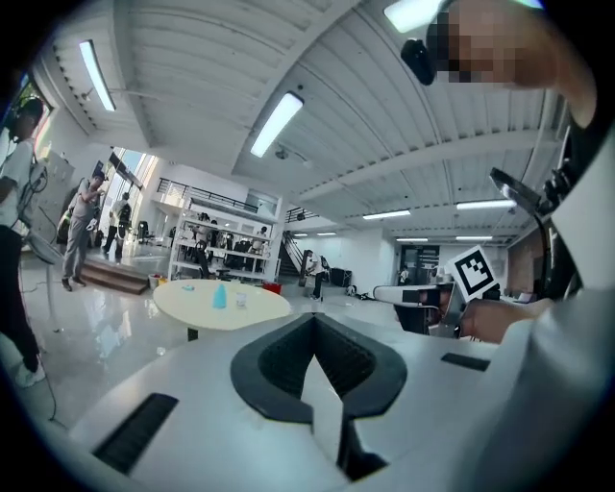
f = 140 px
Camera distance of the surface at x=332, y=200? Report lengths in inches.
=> 154.4 in
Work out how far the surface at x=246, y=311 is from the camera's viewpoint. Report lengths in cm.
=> 80.6 cm
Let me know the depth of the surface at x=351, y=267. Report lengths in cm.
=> 578.9 cm
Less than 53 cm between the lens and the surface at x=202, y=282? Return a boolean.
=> False
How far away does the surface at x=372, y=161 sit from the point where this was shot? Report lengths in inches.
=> 83.2 in
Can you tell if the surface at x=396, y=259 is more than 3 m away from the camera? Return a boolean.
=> True
